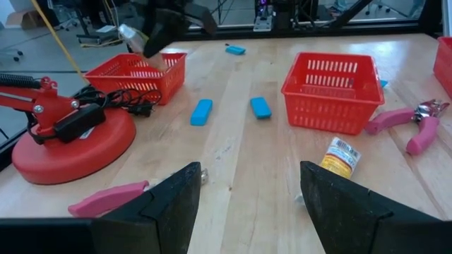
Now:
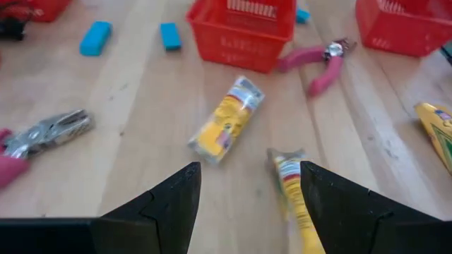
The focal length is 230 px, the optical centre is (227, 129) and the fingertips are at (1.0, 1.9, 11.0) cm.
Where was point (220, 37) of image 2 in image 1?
[309, 105]
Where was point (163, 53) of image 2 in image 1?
[256, 122]
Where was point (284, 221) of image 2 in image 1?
out of view
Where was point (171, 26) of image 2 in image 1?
[260, 99]
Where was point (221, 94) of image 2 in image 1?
[314, 154]
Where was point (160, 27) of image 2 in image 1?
[250, 100]
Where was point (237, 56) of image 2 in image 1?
[326, 120]
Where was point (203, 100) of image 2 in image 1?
[299, 160]
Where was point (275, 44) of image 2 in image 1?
[365, 107]
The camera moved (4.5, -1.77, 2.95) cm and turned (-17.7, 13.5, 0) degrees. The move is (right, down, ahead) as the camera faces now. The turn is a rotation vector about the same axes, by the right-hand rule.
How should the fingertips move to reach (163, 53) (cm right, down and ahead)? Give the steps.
In image 1: (256, 122)
Lens distortion: small
With the camera's turn undone = (256, 122) rotated by (17.7, -13.5, 0) degrees = (201, 48)
Disparity in x = 201 - 163 = 38 px
Pixels from centre = 201 - 227 = -26 px
Depth = (focal length · move right - pixels from centre · move ahead) / disparity = (230 · 4.5 - (-26) · 2.95) / 38 = (1035 - (-76.7)) / 38 = 1111.7 / 38 = 29.3 cm
Right of the camera = (x - centre x) · depth / focal length = (163 - 227) · 29.3 / 230 = -8.2 cm
Down from the camera = (y - centre y) · depth / focal length = (53 - 129) · 29.3 / 230 = -9.7 cm
Offset = (right, down, depth) - fingertips = (-8.2, -9.7, 29.3) - (1.0, 1.9, 11.0) = (-9.2, -11.6, 18.3) cm
Would closing now pinch that exact spot? no
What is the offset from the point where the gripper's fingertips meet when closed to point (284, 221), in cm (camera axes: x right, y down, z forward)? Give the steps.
In image 1: out of view, so can't triangulate
Depth by eye ≈ 18.2 cm
Right of the camera = (x - centre x) · depth / focal length = (284 - 227) · 18.2 / 230 = 4.5 cm
Down from the camera = (y - centre y) · depth / focal length = (221 - 129) · 18.2 / 230 = 7.3 cm
Offset = (right, down, depth) - fingertips = (4.5, 7.3, 18.2) - (1.0, 1.9, 11.0) = (3.5, 5.4, 7.2) cm
Would closing now pinch that exact spot? no
